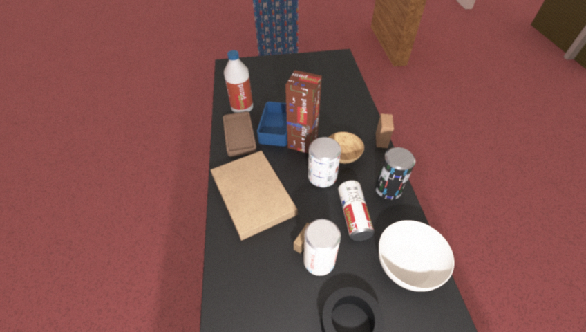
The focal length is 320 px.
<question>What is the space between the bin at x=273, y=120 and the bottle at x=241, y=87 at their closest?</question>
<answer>5.3 centimeters</answer>
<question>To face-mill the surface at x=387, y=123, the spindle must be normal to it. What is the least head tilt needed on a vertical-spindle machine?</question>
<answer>0 degrees</answer>
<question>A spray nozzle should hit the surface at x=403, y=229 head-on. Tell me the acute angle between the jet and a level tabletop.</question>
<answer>22 degrees</answer>
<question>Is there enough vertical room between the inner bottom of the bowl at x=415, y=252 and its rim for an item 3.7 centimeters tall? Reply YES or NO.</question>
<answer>YES</answer>
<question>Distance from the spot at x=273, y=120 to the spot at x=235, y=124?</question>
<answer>11.4 centimeters</answer>
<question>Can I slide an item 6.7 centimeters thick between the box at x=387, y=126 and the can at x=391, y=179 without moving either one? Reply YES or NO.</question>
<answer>YES</answer>
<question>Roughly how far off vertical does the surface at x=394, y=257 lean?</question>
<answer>90 degrees</answer>
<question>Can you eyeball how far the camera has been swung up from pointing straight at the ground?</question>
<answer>40 degrees</answer>
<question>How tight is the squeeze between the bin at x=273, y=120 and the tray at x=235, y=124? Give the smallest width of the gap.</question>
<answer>1.0 centimeters</answer>
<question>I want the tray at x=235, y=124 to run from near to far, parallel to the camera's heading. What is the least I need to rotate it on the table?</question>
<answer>12 degrees</answer>
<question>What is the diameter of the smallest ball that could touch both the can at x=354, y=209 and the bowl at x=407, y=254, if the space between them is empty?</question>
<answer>2.3 centimeters</answer>
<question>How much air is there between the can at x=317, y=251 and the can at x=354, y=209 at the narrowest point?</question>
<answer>4.8 centimeters</answer>
